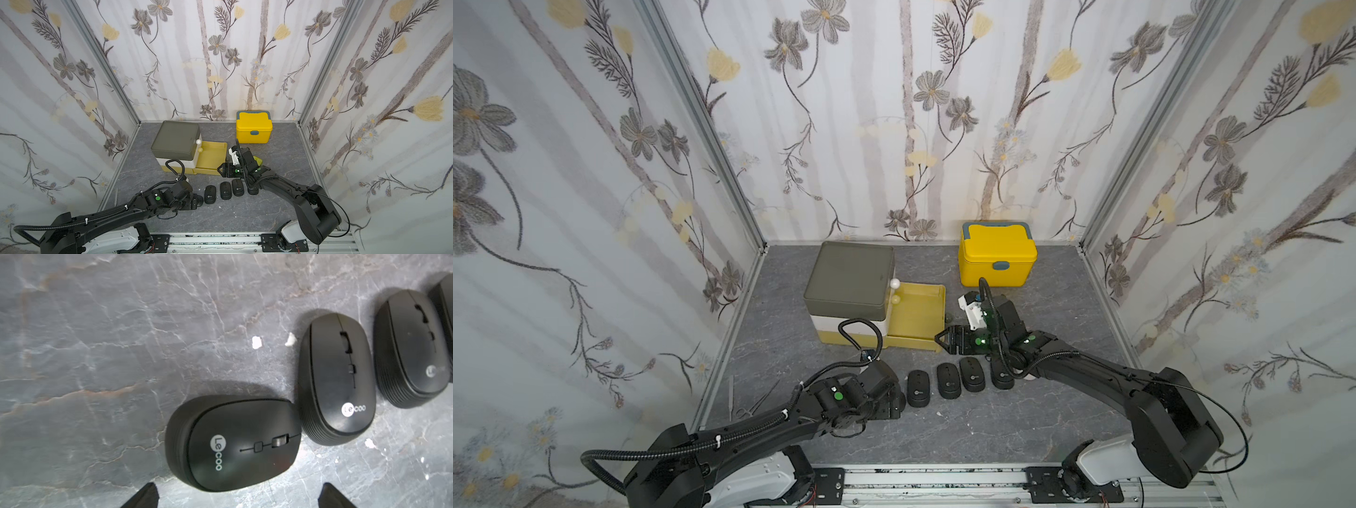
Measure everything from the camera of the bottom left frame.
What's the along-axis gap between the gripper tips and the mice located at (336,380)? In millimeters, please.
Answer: around 56 millimeters
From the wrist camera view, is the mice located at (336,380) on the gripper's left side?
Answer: no
